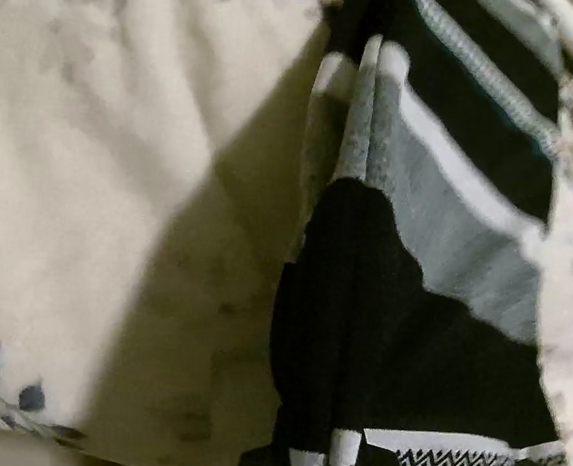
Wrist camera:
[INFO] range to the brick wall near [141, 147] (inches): not in view
[INFO] camera range to the floral blanket near [47, 140] (inches): 6
